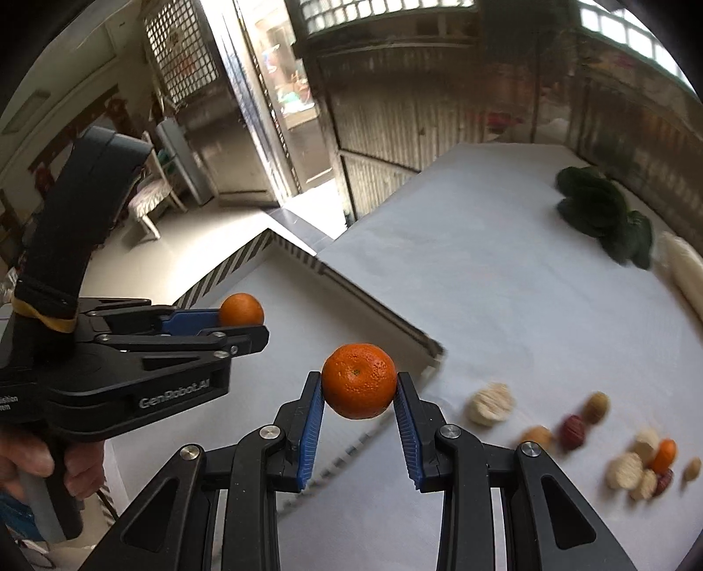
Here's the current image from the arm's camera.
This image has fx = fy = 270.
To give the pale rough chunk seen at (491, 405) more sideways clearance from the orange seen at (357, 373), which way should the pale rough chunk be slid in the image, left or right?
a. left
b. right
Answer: b. right
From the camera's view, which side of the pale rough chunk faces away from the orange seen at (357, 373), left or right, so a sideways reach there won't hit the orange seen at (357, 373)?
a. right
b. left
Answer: a. right
